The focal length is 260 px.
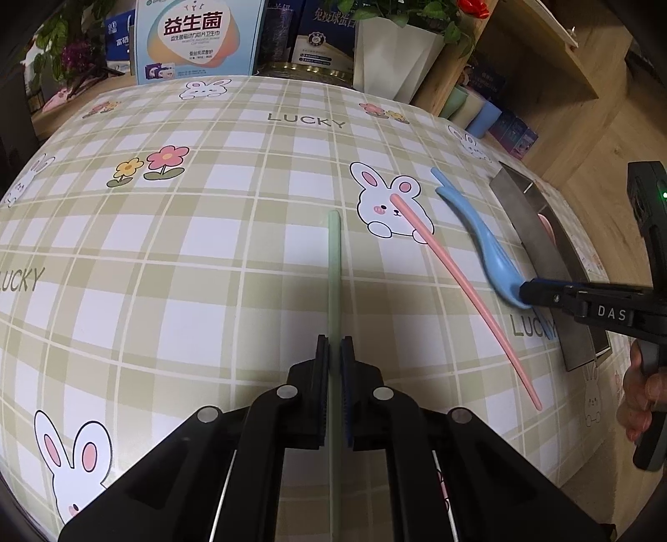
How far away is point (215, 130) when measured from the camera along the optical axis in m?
0.21

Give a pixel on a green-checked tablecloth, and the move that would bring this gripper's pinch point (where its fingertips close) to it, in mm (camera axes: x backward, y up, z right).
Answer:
[175, 267], offset (-2, 41, -93)

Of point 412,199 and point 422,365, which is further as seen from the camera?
point 412,199

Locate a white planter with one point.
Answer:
[396,54]

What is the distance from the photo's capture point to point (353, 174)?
0.22 meters

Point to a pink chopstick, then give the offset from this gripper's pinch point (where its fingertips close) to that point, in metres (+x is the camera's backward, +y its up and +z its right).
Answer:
(462, 281), offset (-0.050, 0.032, 0.102)

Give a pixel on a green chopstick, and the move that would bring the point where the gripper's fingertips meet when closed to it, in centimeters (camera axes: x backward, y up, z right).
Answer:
(333, 259), offset (-3.2, 4.6, 0.2)

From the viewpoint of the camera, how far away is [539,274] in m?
0.22

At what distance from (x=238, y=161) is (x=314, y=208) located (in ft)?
0.27

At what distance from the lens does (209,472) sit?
4.8cm

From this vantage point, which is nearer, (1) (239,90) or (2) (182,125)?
(2) (182,125)

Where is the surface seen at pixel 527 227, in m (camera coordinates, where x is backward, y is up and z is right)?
(-0.238, 0.060, 0.236)

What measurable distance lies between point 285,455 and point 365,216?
0.550 ft

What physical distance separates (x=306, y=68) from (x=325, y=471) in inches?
27.91

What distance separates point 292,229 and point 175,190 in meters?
0.10

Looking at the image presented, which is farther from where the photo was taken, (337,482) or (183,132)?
(183,132)

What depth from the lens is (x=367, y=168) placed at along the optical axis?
228 mm

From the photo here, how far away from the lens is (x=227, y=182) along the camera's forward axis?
0.578ft

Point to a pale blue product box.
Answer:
[195,40]

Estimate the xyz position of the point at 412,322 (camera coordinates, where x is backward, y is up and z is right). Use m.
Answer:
(-0.154, -0.029, 0.051)

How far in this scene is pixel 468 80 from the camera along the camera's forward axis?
470 mm

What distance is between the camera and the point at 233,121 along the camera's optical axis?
0.744ft
